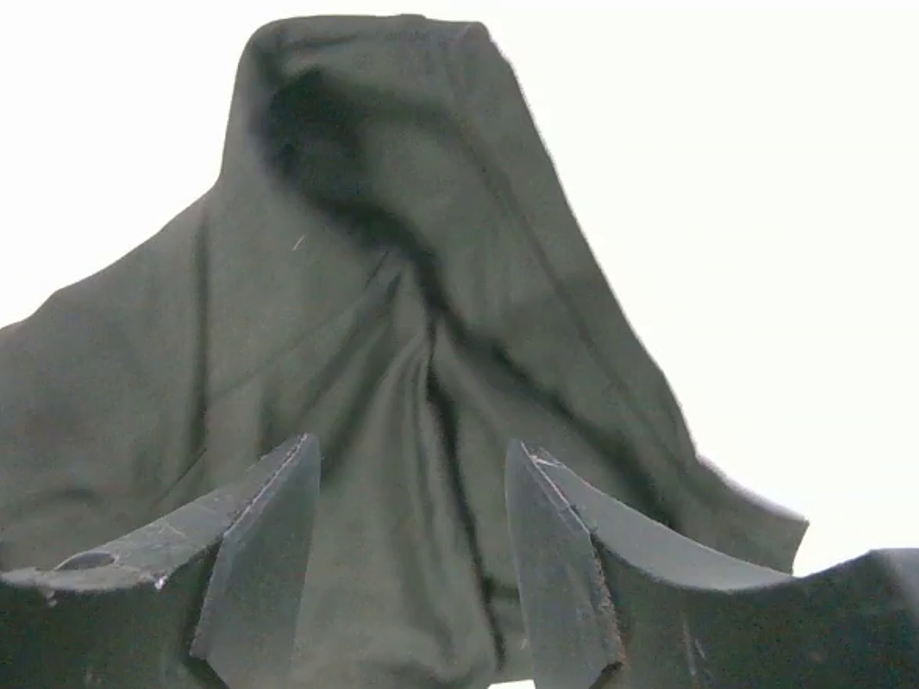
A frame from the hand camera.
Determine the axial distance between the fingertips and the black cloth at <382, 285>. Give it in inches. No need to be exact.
3 in.
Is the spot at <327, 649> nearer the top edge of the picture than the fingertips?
No.
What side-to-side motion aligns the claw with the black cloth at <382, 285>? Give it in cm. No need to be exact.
Left: 1 cm.
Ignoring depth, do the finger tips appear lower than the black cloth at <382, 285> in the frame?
Yes.
